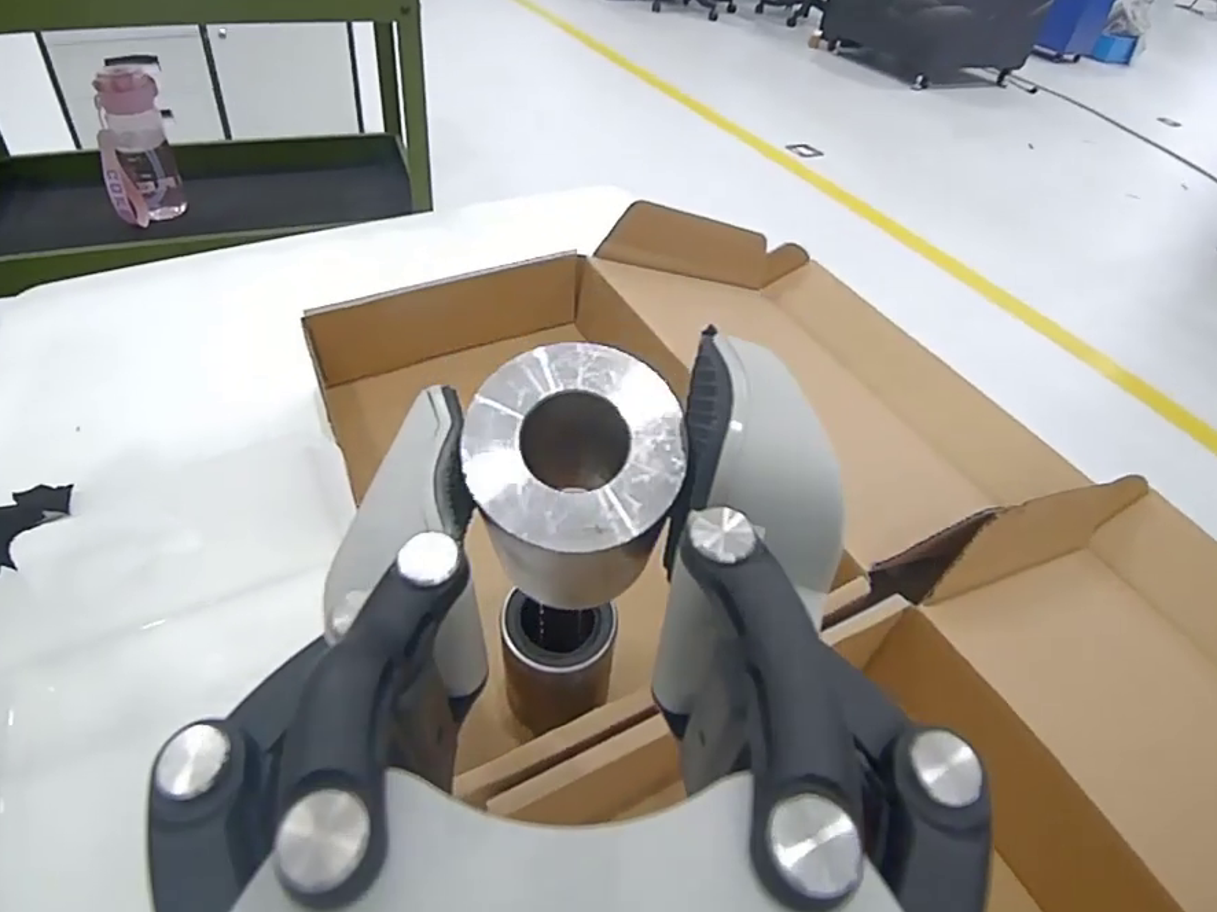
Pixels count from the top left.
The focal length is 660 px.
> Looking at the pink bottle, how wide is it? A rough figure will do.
9 cm
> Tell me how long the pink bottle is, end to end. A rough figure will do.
22 cm
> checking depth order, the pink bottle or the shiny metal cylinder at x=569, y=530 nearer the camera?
the shiny metal cylinder
